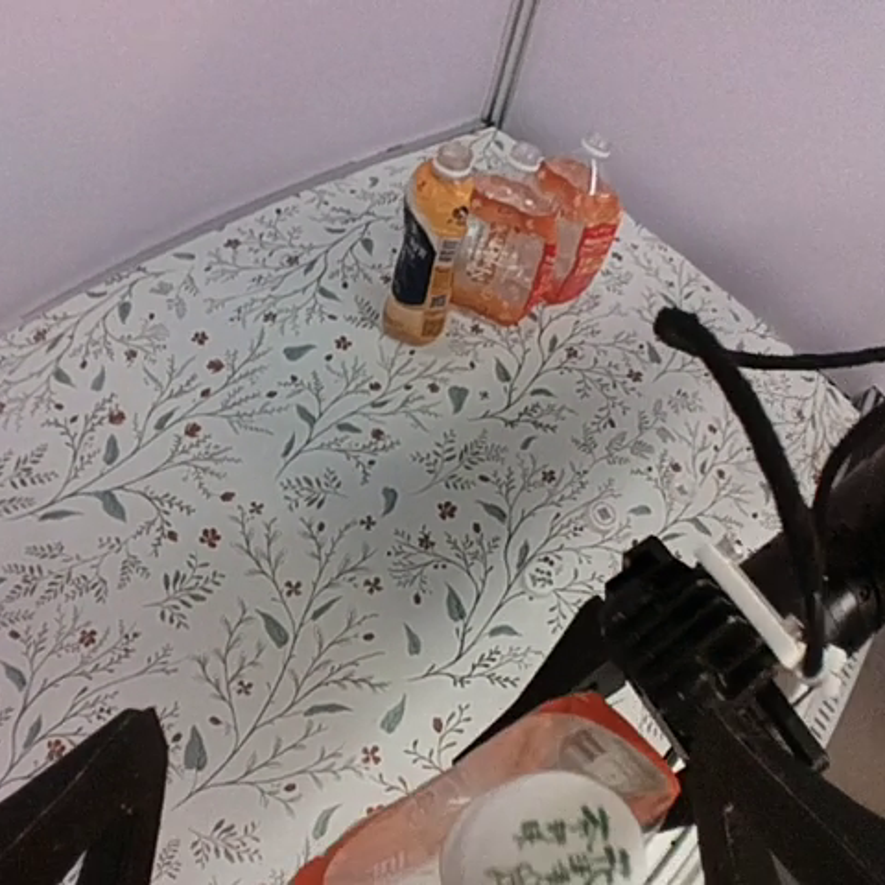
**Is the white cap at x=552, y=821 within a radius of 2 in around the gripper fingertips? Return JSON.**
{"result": true}

